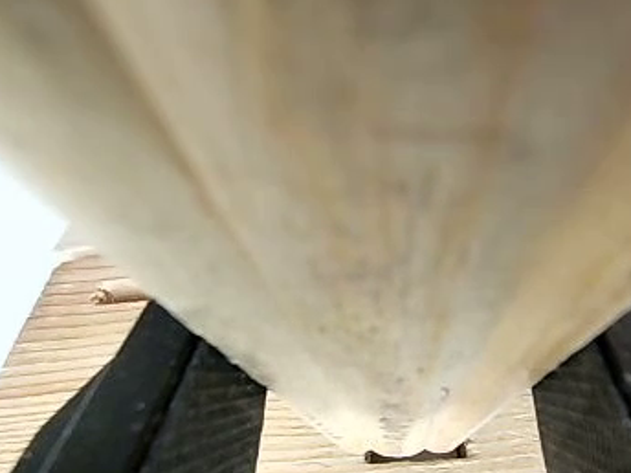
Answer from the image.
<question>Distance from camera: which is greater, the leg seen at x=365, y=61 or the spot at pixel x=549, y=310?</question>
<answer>the spot at pixel x=549, y=310</answer>
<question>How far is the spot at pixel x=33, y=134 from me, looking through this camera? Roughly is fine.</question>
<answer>about 47 millimeters</answer>
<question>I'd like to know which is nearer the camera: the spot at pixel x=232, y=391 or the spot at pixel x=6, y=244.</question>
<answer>the spot at pixel x=232, y=391</answer>
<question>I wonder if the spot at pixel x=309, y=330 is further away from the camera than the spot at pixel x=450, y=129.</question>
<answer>yes</answer>
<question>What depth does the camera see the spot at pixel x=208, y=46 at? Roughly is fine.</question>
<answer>about 38 millimeters</answer>
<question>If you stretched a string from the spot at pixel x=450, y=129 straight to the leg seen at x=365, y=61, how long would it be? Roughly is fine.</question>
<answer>about 8 millimeters</answer>
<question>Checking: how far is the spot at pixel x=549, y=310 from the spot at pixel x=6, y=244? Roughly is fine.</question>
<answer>about 389 millimeters</answer>
